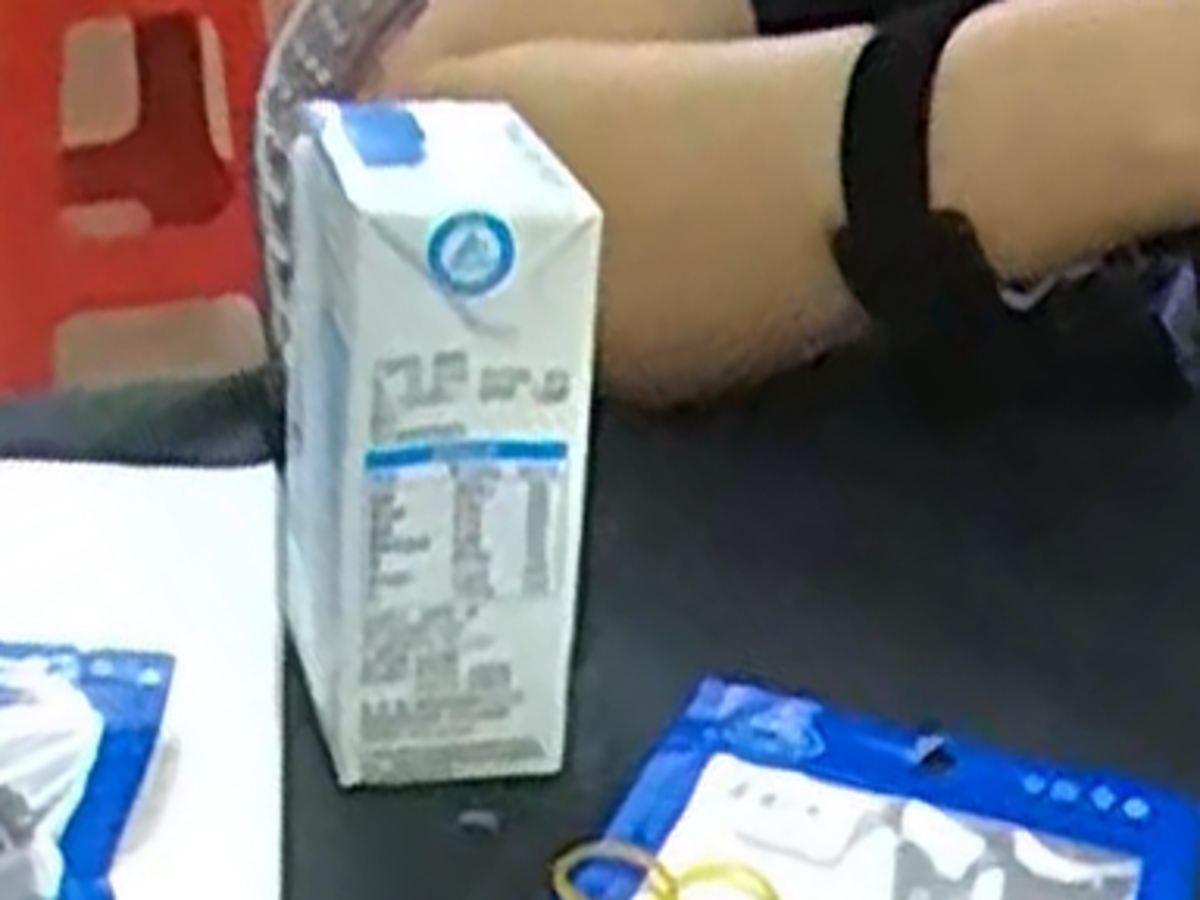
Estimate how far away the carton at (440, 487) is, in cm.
41.2
